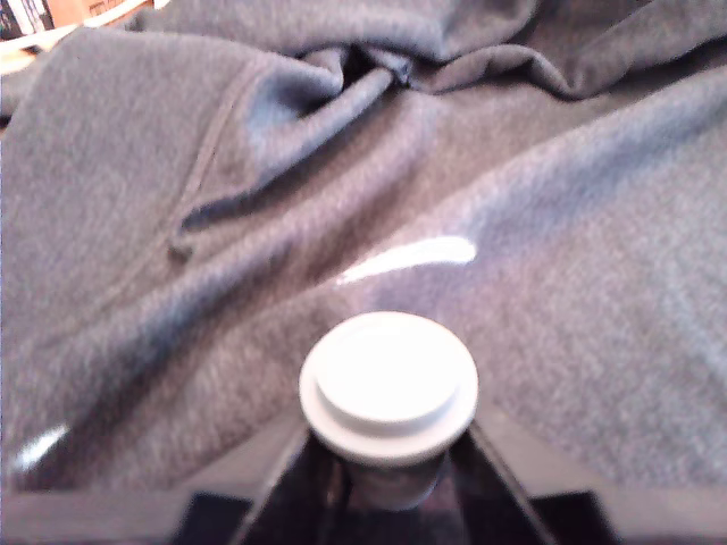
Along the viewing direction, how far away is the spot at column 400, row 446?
~87 mm

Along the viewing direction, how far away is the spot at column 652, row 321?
~170 mm

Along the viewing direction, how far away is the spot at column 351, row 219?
~188 mm

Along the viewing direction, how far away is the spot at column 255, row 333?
~150 mm

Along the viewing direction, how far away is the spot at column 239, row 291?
~160 mm

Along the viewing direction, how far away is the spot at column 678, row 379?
~154 mm

